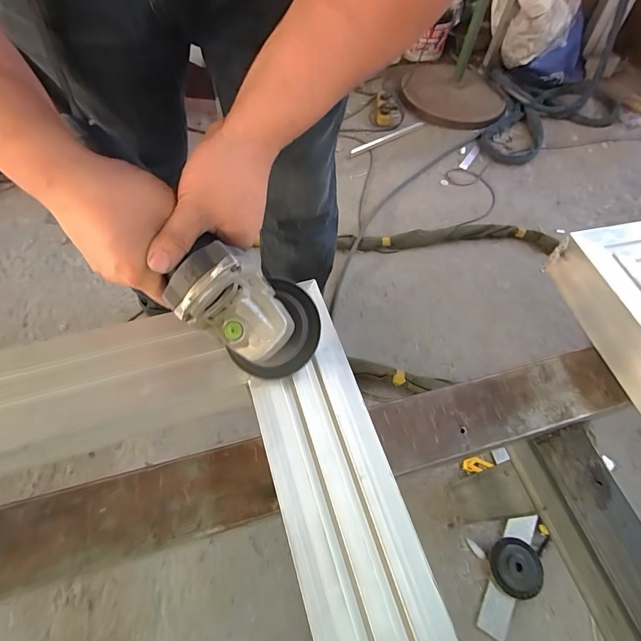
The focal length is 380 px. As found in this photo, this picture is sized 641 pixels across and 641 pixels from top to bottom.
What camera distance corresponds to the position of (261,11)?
1.175 feet

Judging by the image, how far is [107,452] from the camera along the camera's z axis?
788mm

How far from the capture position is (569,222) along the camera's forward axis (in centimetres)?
125.6

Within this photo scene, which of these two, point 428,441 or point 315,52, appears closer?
point 315,52

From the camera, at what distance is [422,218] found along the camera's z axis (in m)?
1.244

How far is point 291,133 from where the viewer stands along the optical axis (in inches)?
11.31

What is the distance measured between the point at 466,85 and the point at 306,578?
5.955 ft

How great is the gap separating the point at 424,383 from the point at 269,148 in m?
0.699

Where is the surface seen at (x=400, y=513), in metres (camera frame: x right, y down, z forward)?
(0.067, 0.160, 0.314)

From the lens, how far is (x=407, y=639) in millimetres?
277

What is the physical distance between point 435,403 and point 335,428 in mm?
151

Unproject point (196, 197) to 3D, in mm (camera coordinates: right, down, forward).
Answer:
(-92, -91, 281)

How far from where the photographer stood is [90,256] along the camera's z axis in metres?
0.292

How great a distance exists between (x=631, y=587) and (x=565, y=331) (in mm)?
697

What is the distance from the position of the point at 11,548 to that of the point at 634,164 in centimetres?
208.0

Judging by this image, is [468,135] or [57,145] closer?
[57,145]

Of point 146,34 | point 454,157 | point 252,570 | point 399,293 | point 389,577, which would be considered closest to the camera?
point 389,577

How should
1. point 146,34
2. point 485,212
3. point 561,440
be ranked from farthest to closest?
1. point 485,212
2. point 561,440
3. point 146,34

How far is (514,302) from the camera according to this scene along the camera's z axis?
1.059 metres

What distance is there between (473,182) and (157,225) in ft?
4.297

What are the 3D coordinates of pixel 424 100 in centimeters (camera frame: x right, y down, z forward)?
(41.6, -88.2, 151.7)

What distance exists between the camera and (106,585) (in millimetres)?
678

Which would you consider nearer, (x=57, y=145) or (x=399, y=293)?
(x=57, y=145)
